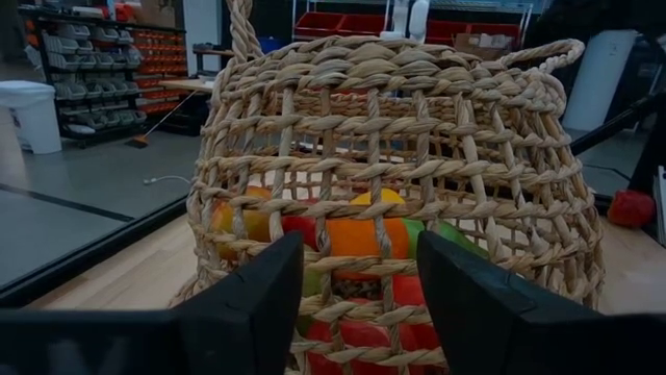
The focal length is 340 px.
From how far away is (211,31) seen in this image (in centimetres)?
493.8

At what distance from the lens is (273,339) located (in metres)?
0.07

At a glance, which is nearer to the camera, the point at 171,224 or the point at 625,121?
the point at 171,224

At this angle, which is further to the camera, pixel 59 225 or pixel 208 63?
pixel 208 63

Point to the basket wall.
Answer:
[395,188]

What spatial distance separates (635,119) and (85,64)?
14.483ft

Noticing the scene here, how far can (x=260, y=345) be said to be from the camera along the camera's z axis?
6.2cm

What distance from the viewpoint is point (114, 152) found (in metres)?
3.42

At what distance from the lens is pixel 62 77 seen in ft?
10.94

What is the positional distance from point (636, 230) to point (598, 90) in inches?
198.17

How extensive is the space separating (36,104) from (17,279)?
12.309 ft

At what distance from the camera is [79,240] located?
195.5 cm

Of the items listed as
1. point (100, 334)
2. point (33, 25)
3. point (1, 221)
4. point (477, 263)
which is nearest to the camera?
point (100, 334)

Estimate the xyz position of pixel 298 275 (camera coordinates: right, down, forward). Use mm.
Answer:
(-10, 23, 92)

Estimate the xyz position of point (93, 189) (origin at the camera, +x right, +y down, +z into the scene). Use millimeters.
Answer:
(-1890, -13, 2601)

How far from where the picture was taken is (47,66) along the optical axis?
3207 millimetres

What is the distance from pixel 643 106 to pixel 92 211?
2793mm

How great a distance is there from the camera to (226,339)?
48mm
